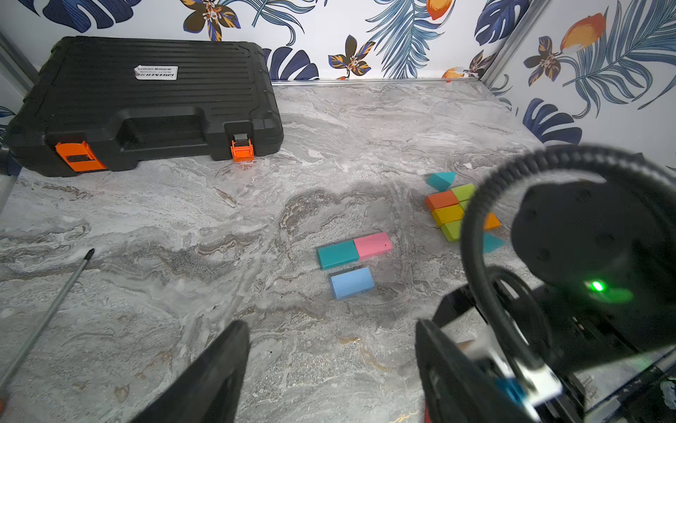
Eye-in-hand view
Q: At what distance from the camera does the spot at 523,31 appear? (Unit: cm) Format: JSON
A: {"answer_cm": 68.9}
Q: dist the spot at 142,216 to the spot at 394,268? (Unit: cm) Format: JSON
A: {"answer_cm": 39.5}
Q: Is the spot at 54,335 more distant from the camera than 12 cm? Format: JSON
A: {"answer": true}
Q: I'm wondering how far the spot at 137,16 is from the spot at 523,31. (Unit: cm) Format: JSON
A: {"answer_cm": 98.0}
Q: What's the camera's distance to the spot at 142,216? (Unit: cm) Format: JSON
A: {"answer_cm": 35.7}
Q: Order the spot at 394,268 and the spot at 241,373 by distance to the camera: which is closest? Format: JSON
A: {"answer": "spot at 241,373"}
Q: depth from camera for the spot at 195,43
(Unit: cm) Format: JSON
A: {"answer_cm": 49.1}
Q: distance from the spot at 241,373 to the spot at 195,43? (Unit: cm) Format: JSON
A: {"answer_cm": 60.0}
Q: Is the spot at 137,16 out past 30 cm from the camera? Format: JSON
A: {"answer": true}
